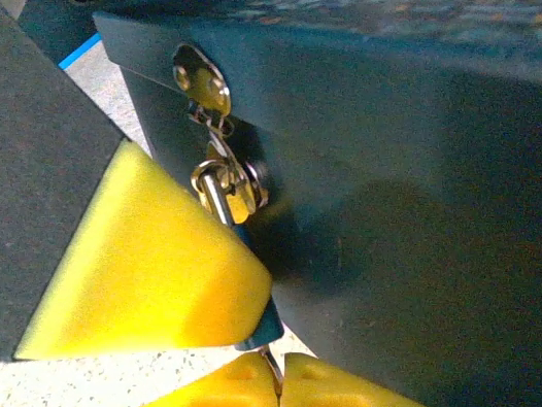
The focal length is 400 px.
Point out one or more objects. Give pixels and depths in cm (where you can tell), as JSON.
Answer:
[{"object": "thin metal key", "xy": [272, 363], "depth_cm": 8.3}, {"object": "bluish padlock", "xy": [264, 321], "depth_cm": 7.9}, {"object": "dark-blue painted tin", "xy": [437, 179]}]

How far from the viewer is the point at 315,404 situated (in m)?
0.07

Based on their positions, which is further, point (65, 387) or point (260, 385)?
point (65, 387)

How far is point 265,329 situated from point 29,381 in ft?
0.68

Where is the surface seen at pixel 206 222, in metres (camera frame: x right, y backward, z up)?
(-0.010, -0.065, -0.003)

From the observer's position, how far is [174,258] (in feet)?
0.20

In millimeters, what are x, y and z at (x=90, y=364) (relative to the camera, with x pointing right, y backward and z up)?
(-94, -205, -84)

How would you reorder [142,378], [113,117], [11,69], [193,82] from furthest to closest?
[113,117]
[142,378]
[193,82]
[11,69]

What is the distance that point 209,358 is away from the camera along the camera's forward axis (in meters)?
0.17

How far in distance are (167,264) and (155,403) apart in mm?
26

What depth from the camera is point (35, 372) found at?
219mm

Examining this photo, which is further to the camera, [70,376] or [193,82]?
[70,376]

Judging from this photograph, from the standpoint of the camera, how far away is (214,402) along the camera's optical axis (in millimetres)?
70

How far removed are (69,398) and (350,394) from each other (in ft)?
0.60

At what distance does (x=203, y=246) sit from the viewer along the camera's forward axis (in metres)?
0.06

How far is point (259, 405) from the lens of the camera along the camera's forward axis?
66 millimetres

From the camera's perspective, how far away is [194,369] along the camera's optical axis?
174mm
